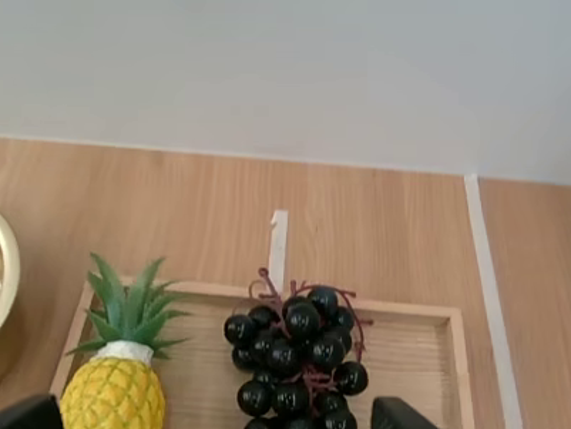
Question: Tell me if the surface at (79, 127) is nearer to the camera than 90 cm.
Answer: Yep

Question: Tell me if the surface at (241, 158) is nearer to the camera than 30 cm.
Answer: Nope

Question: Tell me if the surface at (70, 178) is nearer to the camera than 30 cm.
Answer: Nope

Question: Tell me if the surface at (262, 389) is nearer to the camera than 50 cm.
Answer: Yep

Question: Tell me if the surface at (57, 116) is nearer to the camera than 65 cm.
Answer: Yep

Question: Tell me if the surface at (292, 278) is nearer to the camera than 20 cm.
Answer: Nope

